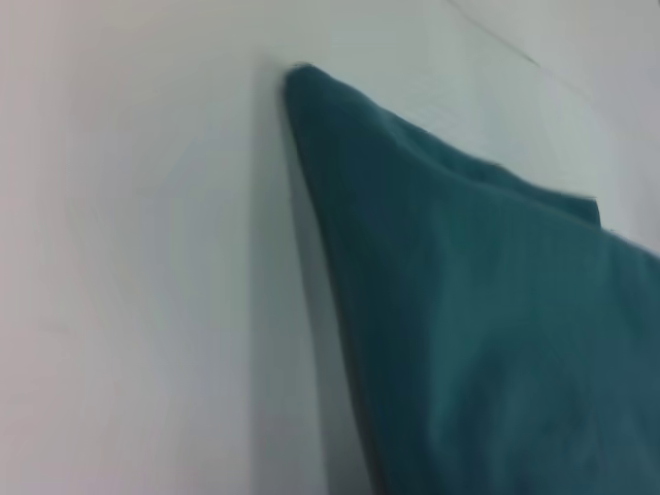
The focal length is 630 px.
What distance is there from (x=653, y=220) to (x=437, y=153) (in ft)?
1.032

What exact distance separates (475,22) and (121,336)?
34.6cm

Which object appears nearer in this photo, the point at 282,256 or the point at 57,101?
the point at 57,101

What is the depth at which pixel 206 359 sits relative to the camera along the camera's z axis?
0.639 feet

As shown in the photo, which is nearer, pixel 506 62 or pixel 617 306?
pixel 617 306

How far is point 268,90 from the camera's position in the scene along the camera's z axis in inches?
10.11

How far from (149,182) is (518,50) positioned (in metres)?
0.351

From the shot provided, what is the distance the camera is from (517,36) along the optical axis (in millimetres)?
470

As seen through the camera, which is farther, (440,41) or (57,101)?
(440,41)

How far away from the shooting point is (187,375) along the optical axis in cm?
18.8

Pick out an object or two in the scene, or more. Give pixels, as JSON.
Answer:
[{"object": "shirt", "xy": [485, 309]}]

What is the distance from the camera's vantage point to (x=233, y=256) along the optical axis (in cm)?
21.5

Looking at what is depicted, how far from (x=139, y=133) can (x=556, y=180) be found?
313 mm

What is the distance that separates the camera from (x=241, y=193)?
0.747 ft

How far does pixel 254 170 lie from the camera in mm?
236

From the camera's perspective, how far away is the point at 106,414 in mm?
168

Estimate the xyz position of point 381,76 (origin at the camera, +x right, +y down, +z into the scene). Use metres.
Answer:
(0.030, -0.089, 0.322)

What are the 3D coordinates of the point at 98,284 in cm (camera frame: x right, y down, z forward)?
(-6.4, 0.9, 17.9)
